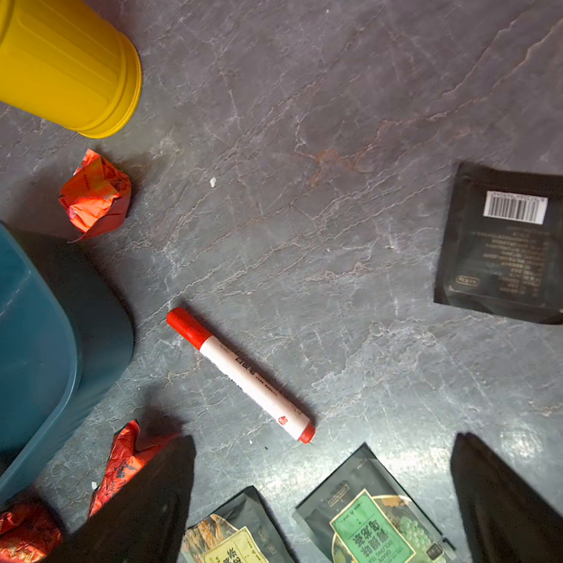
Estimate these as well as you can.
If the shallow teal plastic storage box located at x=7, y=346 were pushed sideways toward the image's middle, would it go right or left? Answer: right
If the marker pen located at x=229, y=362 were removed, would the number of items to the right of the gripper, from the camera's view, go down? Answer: no
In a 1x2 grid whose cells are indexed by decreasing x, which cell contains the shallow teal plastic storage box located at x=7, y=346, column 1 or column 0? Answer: column 1
